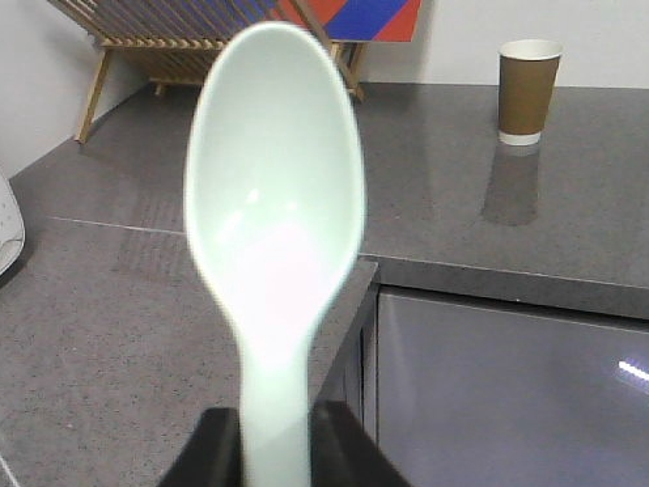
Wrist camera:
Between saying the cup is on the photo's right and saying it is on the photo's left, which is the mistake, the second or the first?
the second
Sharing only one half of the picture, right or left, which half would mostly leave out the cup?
left
